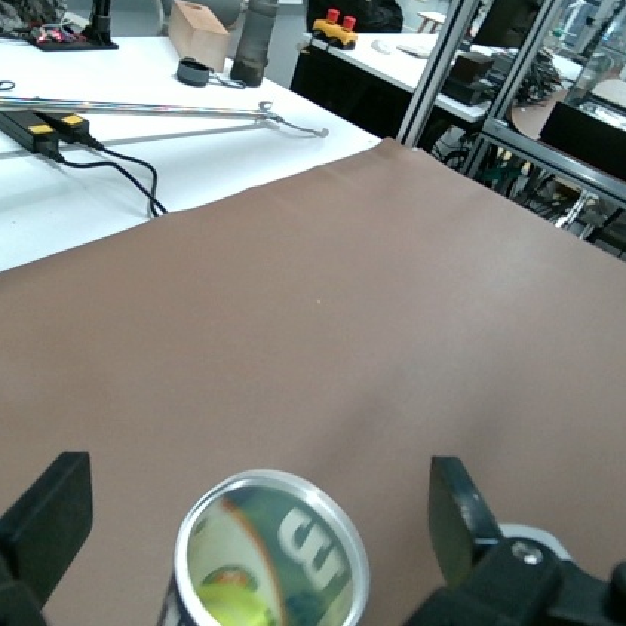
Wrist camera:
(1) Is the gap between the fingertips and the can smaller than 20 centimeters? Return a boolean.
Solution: True
